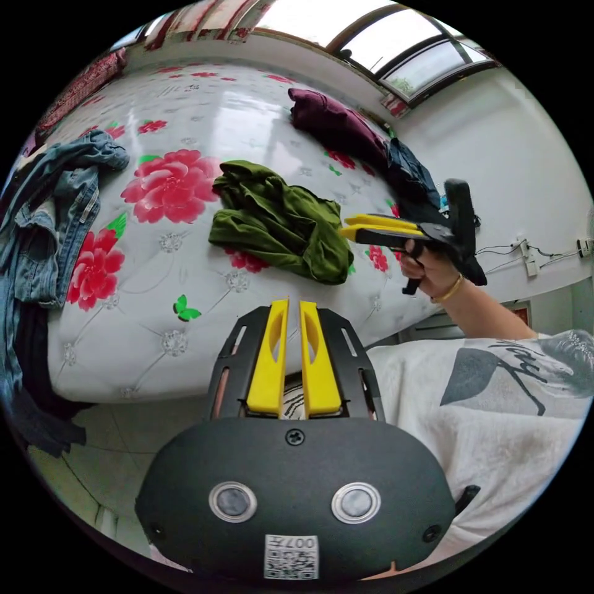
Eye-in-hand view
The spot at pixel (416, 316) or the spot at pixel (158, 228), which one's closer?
the spot at pixel (158, 228)
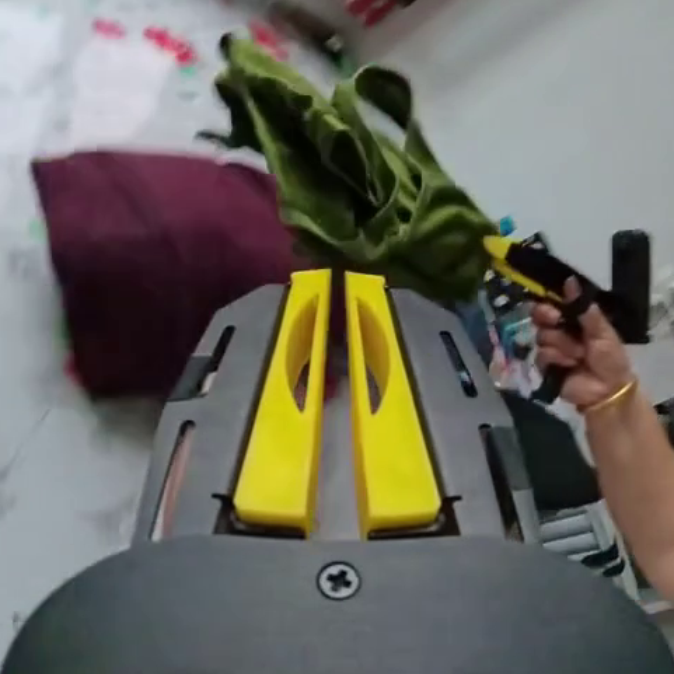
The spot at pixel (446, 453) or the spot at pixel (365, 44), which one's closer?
the spot at pixel (446, 453)
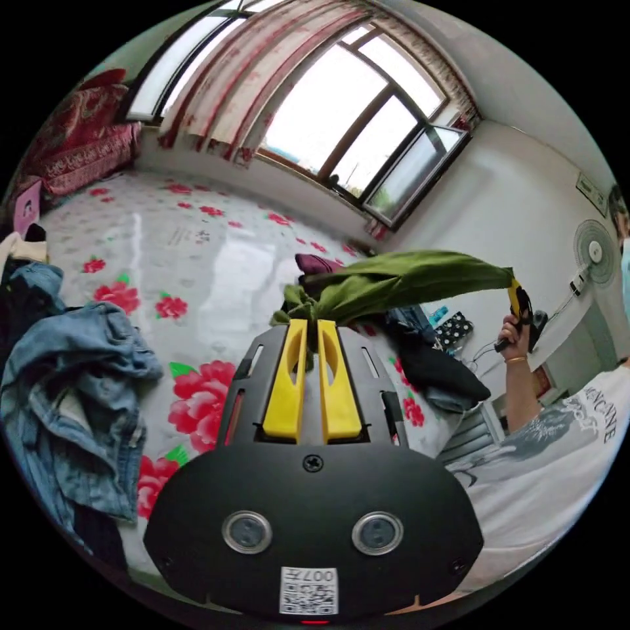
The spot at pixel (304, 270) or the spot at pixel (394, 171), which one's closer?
the spot at pixel (304, 270)
